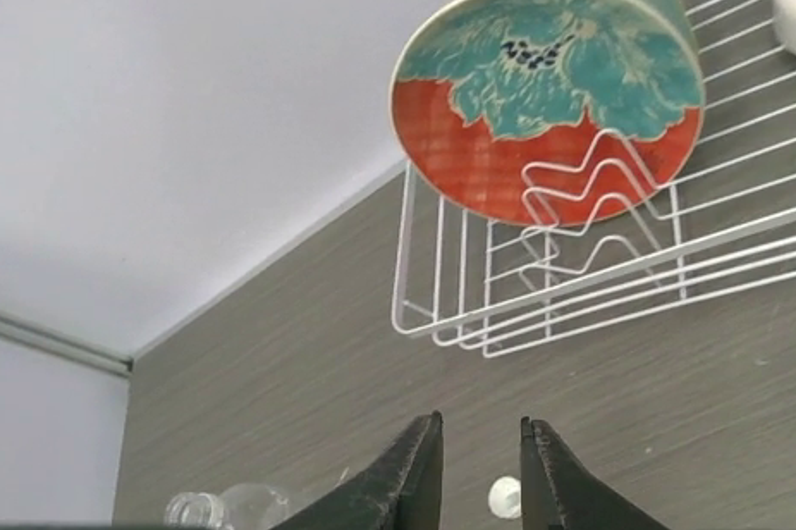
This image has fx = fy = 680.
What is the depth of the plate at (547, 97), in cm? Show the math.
Physical size ≈ 21.2 cm
Opposite edges: (407, 154), (692, 49)
Apparent size = sqrt((692 - 407)^2 + (154 - 49)^2) = 304 px
Distance from the camera = focal length * physical size / apparent size = 680 * 21.2 / 304 = 47.4 cm
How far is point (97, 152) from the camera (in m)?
0.721
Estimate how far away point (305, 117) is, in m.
0.722
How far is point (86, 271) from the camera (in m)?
0.871
